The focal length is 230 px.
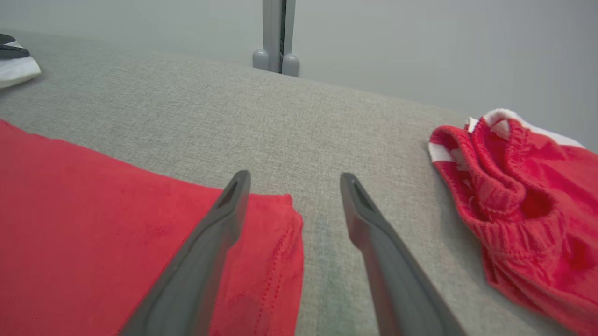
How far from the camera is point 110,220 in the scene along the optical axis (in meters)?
0.119

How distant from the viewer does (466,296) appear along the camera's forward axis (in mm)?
120

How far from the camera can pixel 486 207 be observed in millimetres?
123

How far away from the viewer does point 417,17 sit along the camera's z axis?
415 millimetres

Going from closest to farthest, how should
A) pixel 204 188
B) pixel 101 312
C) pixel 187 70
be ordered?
pixel 101 312 → pixel 204 188 → pixel 187 70

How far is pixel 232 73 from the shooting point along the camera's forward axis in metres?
0.236

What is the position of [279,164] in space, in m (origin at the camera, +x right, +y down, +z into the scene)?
(-0.013, -0.001, 0.160)

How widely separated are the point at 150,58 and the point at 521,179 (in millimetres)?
336

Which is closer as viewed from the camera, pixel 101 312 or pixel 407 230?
pixel 101 312

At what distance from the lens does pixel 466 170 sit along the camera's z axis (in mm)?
160

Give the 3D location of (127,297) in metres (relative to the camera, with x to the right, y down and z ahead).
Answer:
(-0.076, 0.058, 0.098)

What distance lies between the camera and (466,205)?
0.136m

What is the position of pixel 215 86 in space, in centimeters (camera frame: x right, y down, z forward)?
(-7.9, -7.6, 21.8)

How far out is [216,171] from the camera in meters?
0.150

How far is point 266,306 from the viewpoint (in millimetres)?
105

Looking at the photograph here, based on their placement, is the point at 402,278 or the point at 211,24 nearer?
the point at 402,278

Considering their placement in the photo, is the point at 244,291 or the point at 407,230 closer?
the point at 244,291

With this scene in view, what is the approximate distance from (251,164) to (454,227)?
0.455 feet

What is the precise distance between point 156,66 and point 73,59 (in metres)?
0.088

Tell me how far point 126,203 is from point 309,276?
0.108 meters

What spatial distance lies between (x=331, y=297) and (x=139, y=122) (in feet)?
0.587

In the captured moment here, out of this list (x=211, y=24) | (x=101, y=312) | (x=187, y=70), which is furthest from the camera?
(x=211, y=24)

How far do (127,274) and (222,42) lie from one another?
1.808ft
